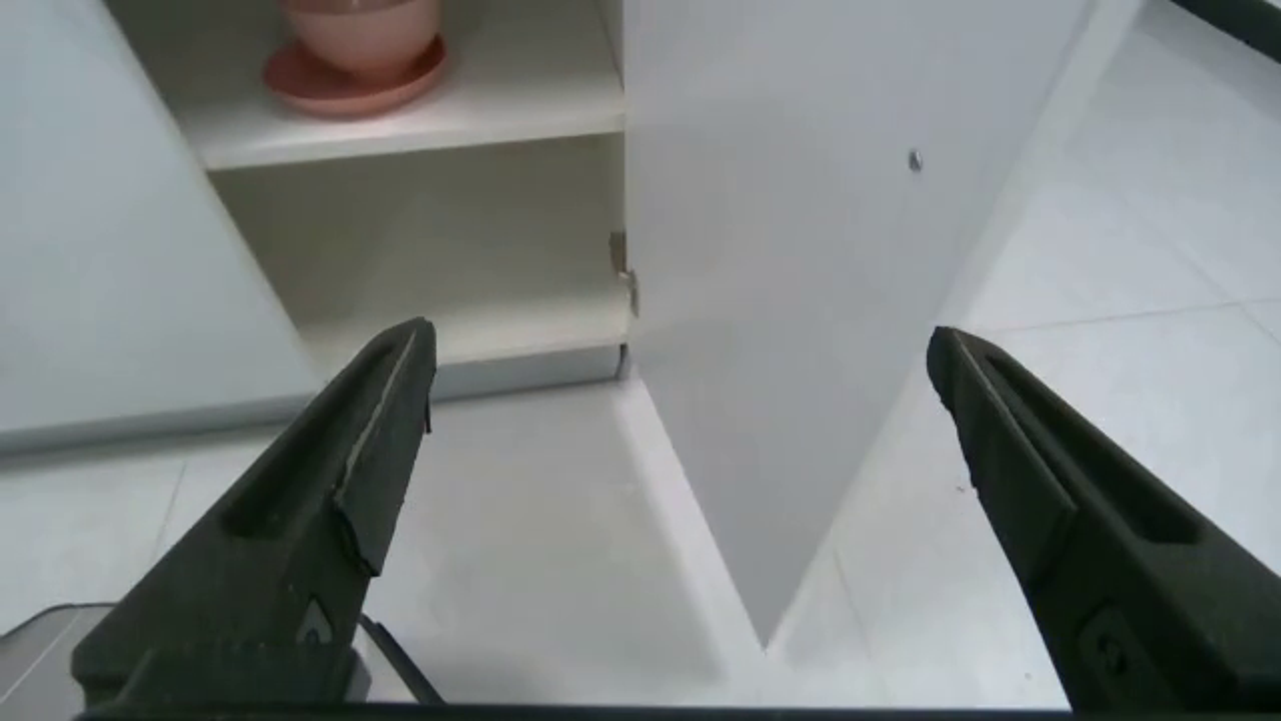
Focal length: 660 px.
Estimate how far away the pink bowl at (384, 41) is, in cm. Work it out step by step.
Real size ≈ 11.1 cm
Endpoints: (303, 41), (431, 41)
Apparent size = 431 - 303 = 128 px
Distance = focal length * real size / apparent size = 660 * 11.1 / 128 = 57.2 cm
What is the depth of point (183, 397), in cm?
74.1
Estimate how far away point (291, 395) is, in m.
0.775
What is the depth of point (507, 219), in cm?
91.3
